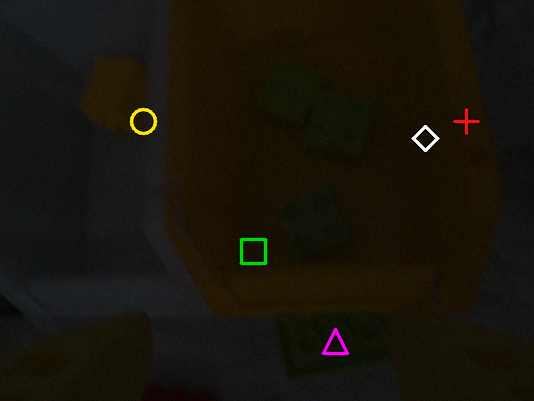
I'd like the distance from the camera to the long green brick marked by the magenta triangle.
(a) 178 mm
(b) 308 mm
(a)
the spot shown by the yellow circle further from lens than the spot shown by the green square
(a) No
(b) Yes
(b)
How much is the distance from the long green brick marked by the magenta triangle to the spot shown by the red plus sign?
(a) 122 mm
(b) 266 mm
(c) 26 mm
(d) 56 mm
(a)
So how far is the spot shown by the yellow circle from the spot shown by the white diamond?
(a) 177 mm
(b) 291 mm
(a)
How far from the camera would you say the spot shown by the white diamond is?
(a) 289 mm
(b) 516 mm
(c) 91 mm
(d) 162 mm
(d)
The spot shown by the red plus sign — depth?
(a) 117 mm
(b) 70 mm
(a)
